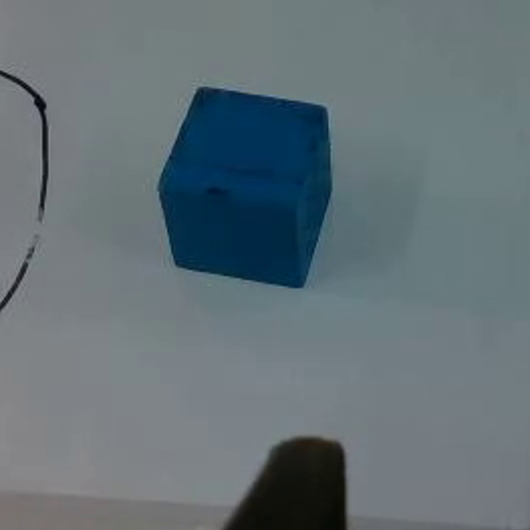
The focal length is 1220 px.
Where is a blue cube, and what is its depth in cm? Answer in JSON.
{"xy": [246, 180], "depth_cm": 42.6}
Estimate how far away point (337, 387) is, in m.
0.433
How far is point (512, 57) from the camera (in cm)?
54.0
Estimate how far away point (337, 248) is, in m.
0.472
